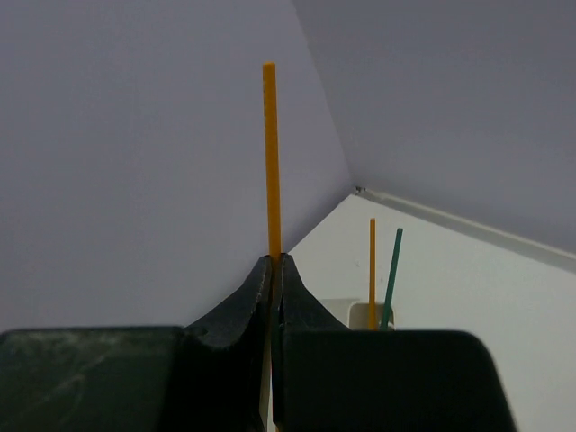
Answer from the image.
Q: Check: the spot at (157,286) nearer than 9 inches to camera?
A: Nope
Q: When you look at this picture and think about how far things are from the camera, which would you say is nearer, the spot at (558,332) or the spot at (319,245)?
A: spot at (558,332)
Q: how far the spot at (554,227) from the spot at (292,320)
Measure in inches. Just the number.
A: 20.2
